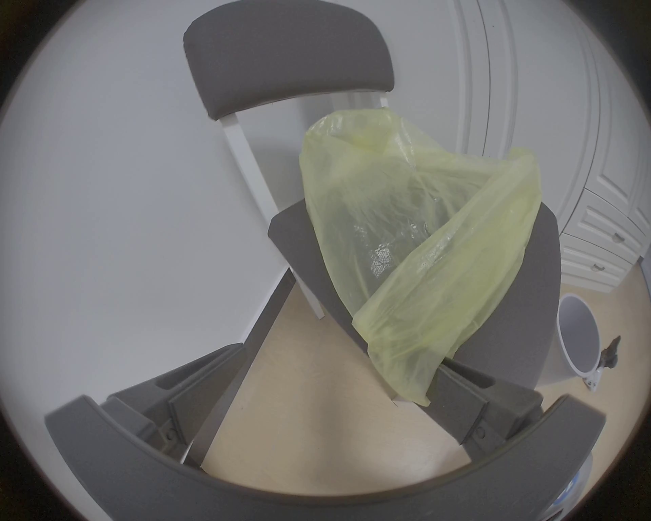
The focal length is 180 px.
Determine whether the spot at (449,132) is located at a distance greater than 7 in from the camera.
Yes.
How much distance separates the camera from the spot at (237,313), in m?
0.495
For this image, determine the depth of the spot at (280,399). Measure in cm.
45.0
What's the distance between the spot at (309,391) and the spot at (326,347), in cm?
15.0
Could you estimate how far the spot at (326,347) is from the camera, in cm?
54.1
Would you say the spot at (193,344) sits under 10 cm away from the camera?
No.
